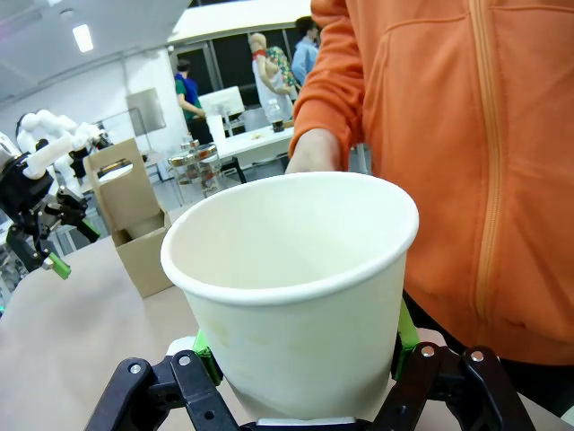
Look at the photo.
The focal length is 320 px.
Operator: Which of the two, the carrier @ column 135, row 225 or pixel column 118, row 83, is further from the camera?
Robot: pixel column 118, row 83
Operator: Tell me which of pixel column 212, row 308 and pixel column 111, row 303 sits nearer to the lens.
Robot: pixel column 212, row 308
Operator: I want to know how far pixel column 75, row 74 is from the camera. A rough figure will do.
Robot: 485 centimeters
Operator: From the camera, how far is pixel column 498, row 207? A rough figure will do.
Robot: 21 centimeters
Operator: Please estimate how far the carrier @ column 135, row 225 lies from pixel column 118, row 83. A rough figure will do.
Robot: 621 centimeters
Operator: How far does pixel column 131, row 194 lie from the point of view of this shot? A rough figure will do.
Robot: 49 centimeters
Operator: For this image, determine the depth of pixel column 323, row 189. A rough figure will do.
Robot: 14 centimeters
